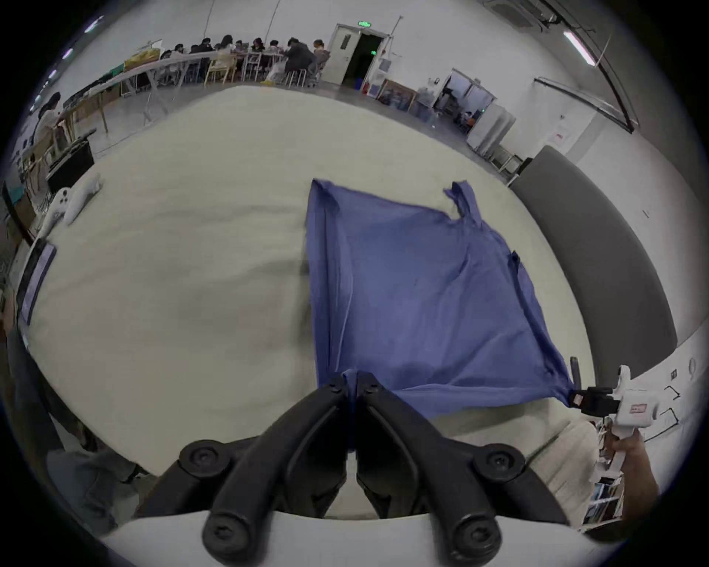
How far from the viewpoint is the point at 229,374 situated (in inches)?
6.60

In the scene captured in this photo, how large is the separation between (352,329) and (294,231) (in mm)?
157

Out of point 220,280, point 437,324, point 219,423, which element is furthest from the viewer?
point 437,324

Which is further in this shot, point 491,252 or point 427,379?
point 491,252

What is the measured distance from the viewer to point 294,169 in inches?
14.38

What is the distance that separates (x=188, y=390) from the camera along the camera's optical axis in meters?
0.144

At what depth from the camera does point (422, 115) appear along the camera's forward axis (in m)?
4.421

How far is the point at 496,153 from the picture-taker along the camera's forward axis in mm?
4807

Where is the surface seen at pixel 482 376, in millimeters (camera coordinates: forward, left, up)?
(260, -193, -139)

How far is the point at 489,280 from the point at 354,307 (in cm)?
31.5

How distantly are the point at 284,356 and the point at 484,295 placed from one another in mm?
359

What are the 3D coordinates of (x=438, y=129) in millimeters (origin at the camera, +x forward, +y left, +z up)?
(4695, -2452, 4530)

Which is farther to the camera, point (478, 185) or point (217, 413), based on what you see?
point (478, 185)

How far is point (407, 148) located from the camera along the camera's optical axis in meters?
0.675

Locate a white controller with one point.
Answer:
(62, 202)

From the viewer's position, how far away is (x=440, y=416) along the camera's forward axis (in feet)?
0.729

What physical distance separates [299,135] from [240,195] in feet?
1.052

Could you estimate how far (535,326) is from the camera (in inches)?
14.49
